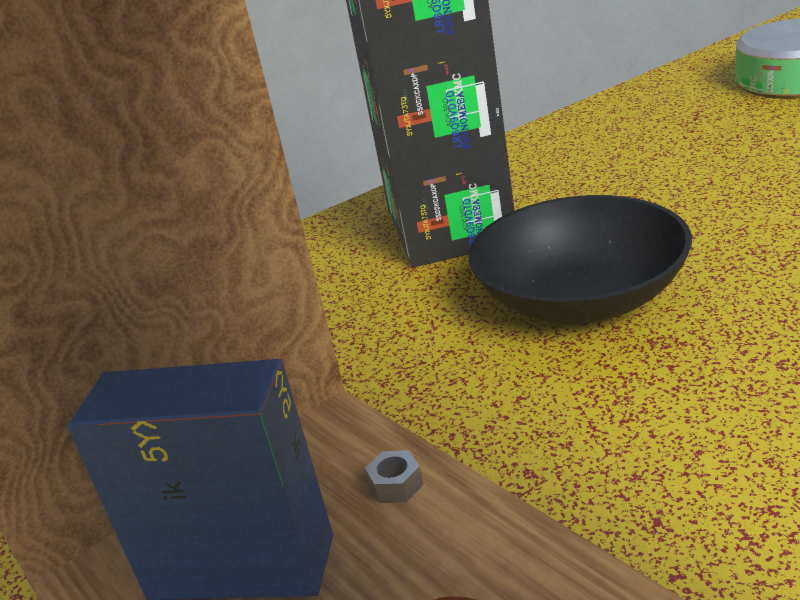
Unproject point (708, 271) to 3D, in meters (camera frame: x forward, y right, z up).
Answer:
(0.484, 0.162, 0.015)

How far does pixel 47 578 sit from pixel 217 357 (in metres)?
0.107

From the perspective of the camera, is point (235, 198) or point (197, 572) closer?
point (197, 572)

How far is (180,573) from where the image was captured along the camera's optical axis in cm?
32.9

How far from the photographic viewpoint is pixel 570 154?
2.118 feet

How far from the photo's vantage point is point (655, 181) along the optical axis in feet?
1.921

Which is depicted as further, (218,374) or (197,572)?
(197,572)

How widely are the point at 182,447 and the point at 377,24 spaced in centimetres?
26.4

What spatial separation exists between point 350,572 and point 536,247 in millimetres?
239

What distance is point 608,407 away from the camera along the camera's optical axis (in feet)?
1.323

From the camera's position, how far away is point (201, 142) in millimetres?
349

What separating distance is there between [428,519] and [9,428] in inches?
6.20

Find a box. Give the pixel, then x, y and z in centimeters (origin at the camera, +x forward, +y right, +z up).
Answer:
[207, 480], at (30.3, -6.3, -5.9)

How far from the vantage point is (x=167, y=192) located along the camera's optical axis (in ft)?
1.135

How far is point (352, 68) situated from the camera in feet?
2.818

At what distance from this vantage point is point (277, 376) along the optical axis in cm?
30.4

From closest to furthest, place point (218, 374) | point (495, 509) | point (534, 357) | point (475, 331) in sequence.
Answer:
point (218, 374), point (495, 509), point (534, 357), point (475, 331)

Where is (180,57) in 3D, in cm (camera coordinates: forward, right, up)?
(33.3, -7.9, 8.8)
